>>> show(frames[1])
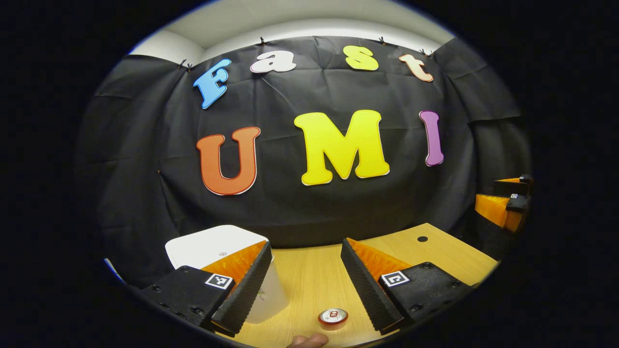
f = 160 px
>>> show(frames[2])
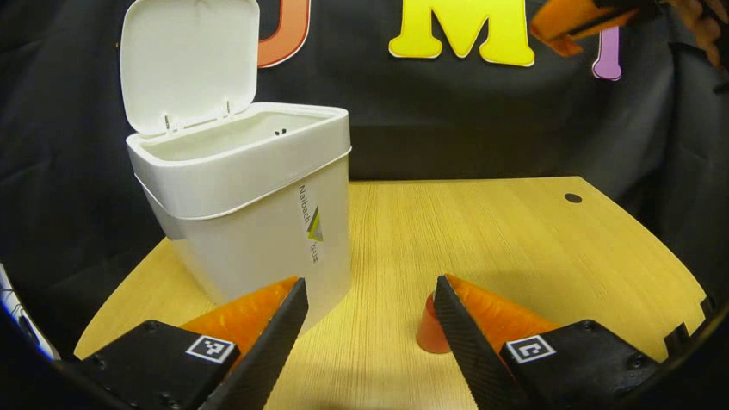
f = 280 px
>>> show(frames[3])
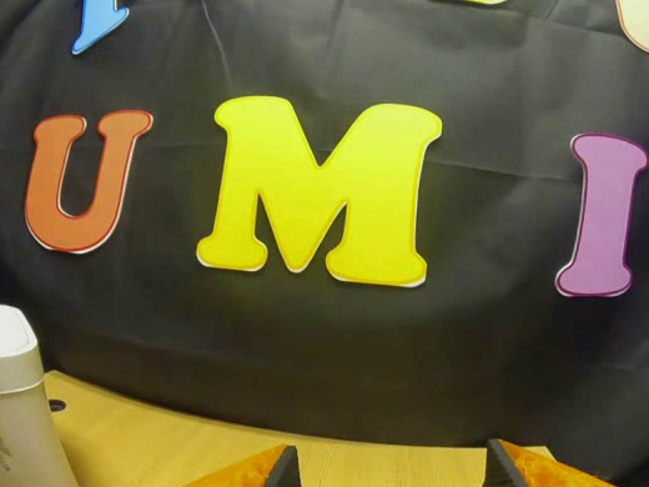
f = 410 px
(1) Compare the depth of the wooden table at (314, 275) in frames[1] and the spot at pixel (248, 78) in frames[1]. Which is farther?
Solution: The spot at pixel (248, 78) in frames[1], it's more distant.
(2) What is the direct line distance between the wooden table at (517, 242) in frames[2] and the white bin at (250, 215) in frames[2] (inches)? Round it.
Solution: roughly 18 inches
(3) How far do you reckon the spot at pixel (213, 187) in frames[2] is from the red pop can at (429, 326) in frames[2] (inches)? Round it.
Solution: About 10 inches.
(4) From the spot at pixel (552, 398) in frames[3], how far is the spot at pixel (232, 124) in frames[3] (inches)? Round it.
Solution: It's about 30 inches.
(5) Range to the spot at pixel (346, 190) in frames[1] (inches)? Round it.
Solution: Maybe 22 inches.
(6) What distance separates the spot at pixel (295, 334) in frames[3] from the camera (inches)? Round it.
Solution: I'd say 24 inches.
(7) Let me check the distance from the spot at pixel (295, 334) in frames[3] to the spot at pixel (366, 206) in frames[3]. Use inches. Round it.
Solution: Approximately 10 inches.
